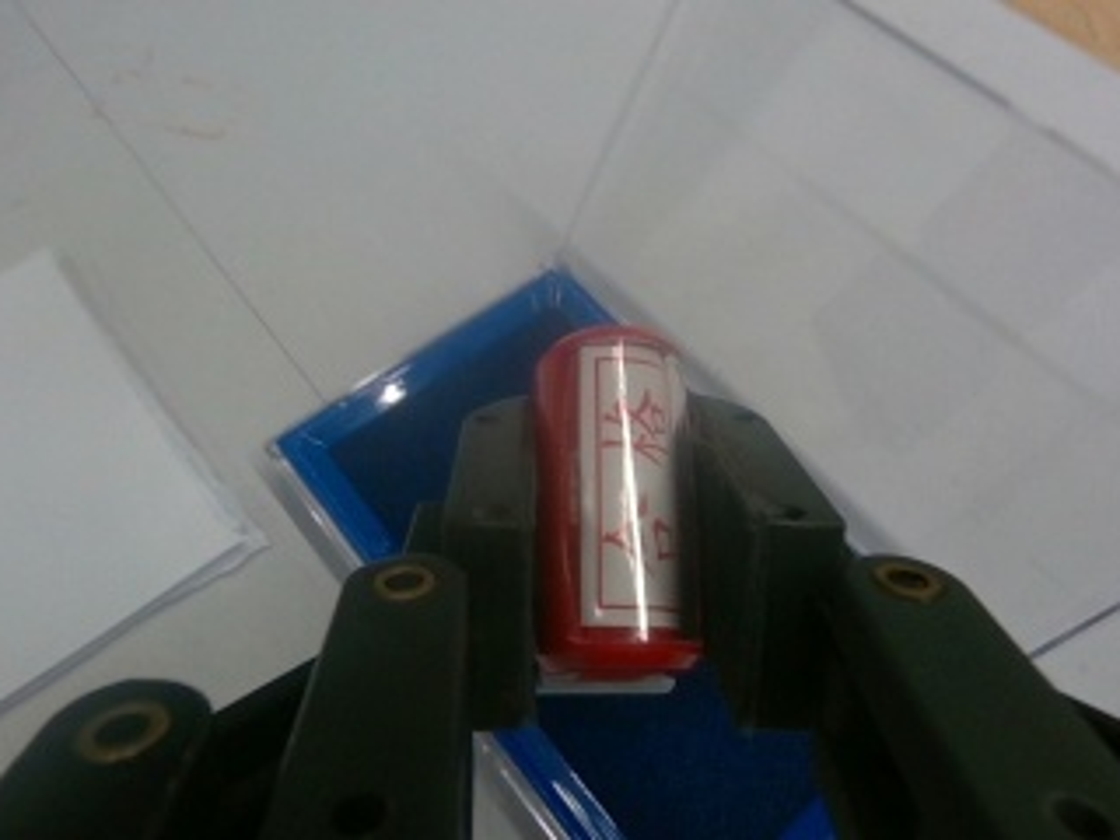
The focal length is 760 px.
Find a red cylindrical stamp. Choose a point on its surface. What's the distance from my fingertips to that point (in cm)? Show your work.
Where the fingertips would meet: pixel (601, 463), depth: about 11.2 cm
Red cylindrical stamp: pixel (617, 621), depth: about 8.4 cm
Ahead = object depth - fingertip depth = 8.4 - 11.2 = -2.8 cm
Right of the fingertips: about 0.0 cm
Down from the fingertips: about 1.6 cm
Distance = sqrt(ahead^2 + right^2 + down^2) = sqrt((-2.8)^2 + 0.0^2 + 1.6^2) = 3.2 cm
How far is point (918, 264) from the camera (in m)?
0.224
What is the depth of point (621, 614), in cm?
8.4
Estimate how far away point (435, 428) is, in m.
0.172
